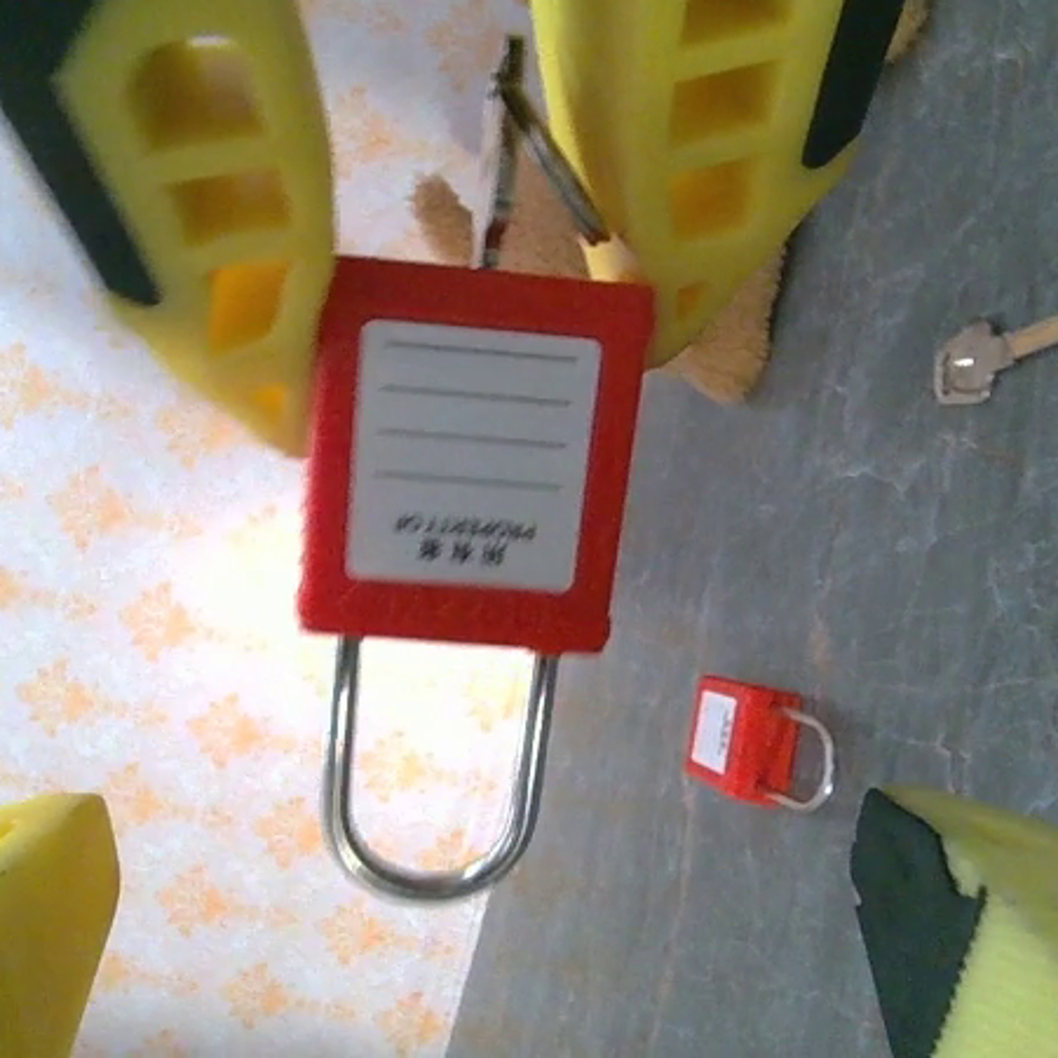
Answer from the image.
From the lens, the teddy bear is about 407 mm away.
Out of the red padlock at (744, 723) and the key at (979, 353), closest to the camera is the key.
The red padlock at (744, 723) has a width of 39 mm.
